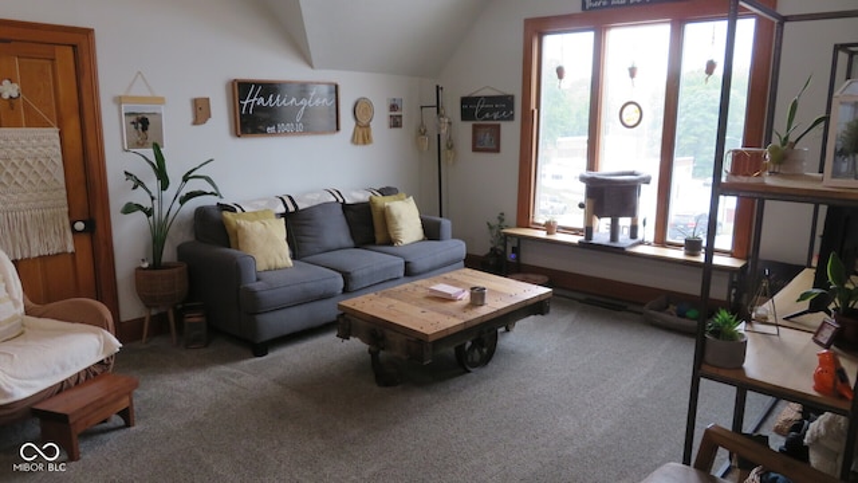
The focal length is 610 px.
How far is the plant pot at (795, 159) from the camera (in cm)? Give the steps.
Edge pixels: (779, 165), (805, 165)
True size ~ 8.2 cm
Size in the image = 805 - 779 = 26 px
Depth = focal length * true size / size in the image = 610 * 8.2 / 26 = 192.4 cm
